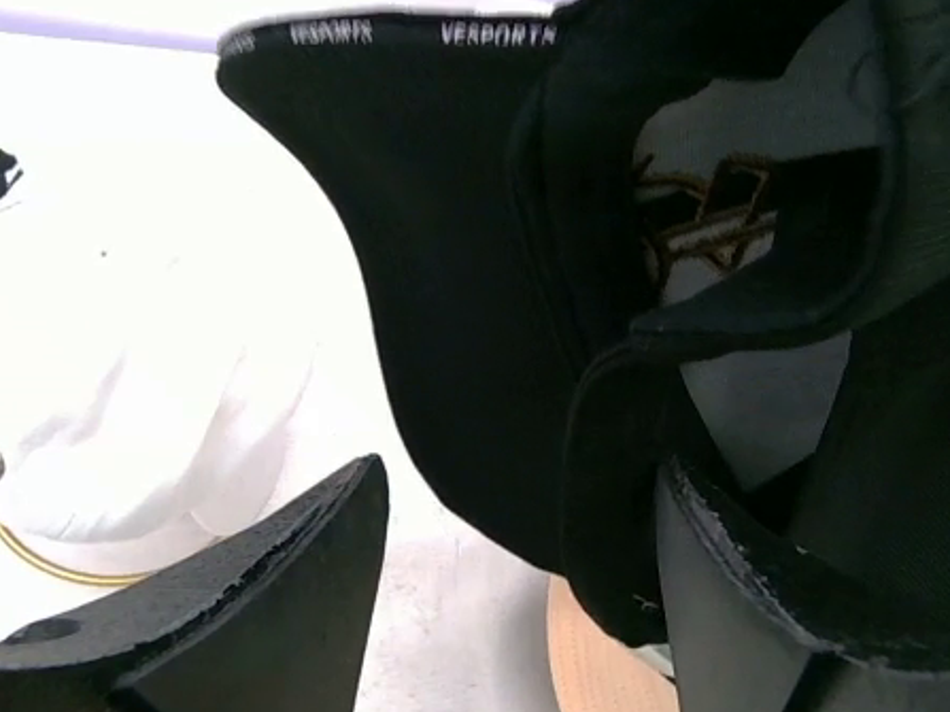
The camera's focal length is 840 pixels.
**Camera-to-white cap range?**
By my estimate, the white cap is 27.1 cm from the camera.

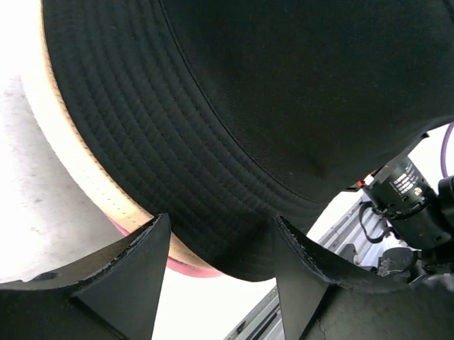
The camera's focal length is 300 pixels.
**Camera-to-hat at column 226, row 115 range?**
By my estimate, the hat at column 226, row 115 is 13.5 cm from the camera.

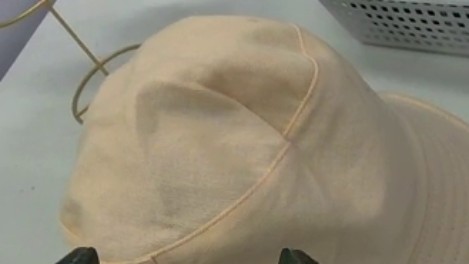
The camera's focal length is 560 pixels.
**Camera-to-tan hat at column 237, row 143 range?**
By my estimate, the tan hat is 23.7 cm from the camera.

